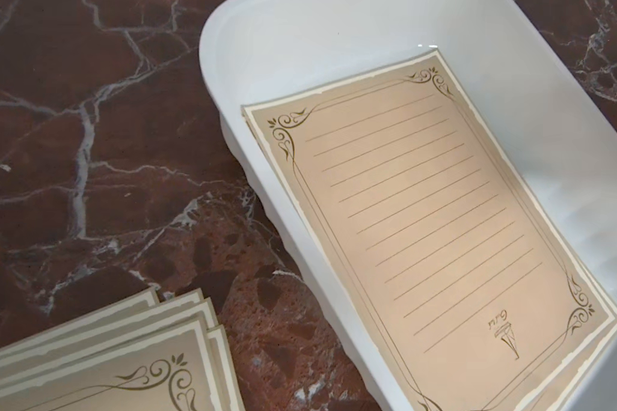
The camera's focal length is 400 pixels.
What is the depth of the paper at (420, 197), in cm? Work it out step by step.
Actual size ≈ 26.4 cm
Edges: (349, 79), (548, 410)
Apparent size = √((548 - 349)² + (410 - 79)²) = 386 px
Depth = focal length × actual size / apparent size = 400 × 26.4 / 386 = 27.4 cm
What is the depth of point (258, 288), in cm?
24.0
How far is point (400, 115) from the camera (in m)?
0.322
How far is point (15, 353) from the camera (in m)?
0.190
